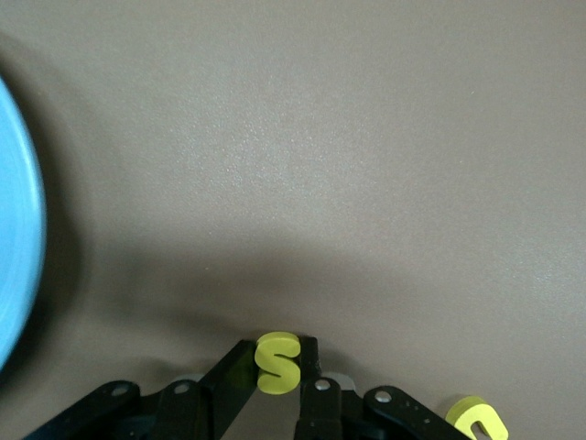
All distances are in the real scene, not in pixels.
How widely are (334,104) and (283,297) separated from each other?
8.8cm

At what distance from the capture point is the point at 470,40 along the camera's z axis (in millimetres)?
162

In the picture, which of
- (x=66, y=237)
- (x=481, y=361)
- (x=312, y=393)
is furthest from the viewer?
(x=481, y=361)

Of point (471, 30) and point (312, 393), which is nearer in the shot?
point (312, 393)

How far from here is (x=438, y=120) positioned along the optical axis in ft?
0.531

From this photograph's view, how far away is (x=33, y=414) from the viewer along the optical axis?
0.145m

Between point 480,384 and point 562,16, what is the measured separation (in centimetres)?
17.9

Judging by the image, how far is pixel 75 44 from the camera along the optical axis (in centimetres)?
14.3

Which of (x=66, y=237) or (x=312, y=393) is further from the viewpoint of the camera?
(x=66, y=237)

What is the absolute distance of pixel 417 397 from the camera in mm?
166

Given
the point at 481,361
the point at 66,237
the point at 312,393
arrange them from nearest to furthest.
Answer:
1. the point at 312,393
2. the point at 66,237
3. the point at 481,361

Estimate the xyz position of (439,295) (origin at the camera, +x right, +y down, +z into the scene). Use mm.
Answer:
(67, 33, 165)

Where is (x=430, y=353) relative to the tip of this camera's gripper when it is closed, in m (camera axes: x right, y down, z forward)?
(0.074, -0.002, 0.001)

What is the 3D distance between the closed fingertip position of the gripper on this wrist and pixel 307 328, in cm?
2.3

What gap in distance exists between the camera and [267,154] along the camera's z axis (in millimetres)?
153

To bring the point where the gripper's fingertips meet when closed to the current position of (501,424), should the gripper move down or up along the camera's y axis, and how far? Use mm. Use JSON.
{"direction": "down", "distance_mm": 32}

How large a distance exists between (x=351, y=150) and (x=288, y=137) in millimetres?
28

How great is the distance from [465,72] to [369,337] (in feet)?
0.425

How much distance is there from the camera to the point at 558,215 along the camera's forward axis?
0.560 feet

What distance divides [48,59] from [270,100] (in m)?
0.090

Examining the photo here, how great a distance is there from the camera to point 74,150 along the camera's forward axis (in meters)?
0.143

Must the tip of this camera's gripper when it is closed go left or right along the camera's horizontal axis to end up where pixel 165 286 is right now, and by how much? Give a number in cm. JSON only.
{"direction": "left", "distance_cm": 4.5}

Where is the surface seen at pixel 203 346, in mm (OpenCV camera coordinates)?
(-40, 53, 153)

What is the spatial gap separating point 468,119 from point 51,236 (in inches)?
7.41

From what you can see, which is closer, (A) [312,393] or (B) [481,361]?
(A) [312,393]

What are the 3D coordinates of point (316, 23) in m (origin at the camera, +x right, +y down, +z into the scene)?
(0.009, -0.087, 0.154)

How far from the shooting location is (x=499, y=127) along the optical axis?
16.5 centimetres
